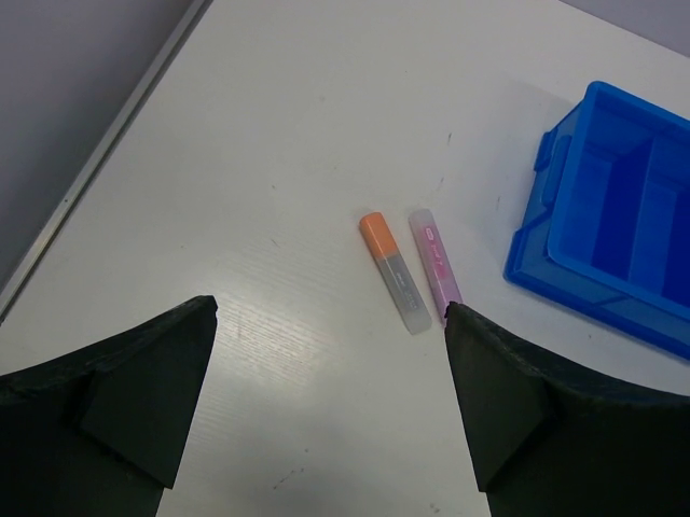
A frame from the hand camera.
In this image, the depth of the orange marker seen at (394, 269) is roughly 389 mm.
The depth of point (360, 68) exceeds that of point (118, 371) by 374 mm.
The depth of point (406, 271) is 393 mm.
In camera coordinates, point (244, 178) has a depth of 407 mm.
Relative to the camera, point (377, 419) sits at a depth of 365 mm.
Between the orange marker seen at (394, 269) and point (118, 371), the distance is 316 mm.
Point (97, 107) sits 425 mm from the camera.
